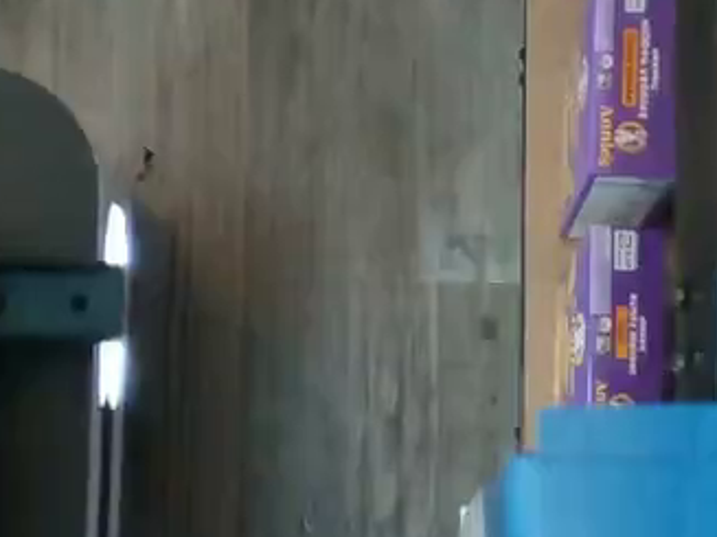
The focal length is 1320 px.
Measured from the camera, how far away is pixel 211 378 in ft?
3.509

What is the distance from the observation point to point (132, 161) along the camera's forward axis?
1106 millimetres

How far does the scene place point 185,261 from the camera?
108.9cm

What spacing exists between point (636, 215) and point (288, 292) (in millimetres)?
310

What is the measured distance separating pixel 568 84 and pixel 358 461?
338 mm

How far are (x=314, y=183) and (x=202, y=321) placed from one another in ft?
0.473

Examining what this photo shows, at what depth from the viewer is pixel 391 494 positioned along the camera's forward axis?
1.046 meters

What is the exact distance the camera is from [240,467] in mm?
1055

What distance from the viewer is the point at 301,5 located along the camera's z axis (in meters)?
1.129

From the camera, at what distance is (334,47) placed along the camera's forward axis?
1121 mm

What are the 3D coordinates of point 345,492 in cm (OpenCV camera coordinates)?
(-1.1, 17.7, 104.8)

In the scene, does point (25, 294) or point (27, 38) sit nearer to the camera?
point (25, 294)

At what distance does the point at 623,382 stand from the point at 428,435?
295 mm

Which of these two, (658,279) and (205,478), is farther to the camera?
(205,478)

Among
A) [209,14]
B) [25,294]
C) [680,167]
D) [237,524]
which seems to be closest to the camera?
[680,167]

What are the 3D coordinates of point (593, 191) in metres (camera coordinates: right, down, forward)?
(0.154, -0.051, 0.860)

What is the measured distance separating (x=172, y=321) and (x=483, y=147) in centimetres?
29.0

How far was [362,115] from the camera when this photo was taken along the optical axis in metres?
1.109

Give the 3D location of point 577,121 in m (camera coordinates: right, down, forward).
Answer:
(0.151, -0.102, 0.904)

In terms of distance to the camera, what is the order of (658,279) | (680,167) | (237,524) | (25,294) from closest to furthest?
(680,167) < (25,294) < (658,279) < (237,524)

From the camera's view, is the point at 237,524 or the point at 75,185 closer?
the point at 75,185

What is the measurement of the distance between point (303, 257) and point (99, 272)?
37.6 centimetres

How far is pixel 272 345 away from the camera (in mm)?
1073
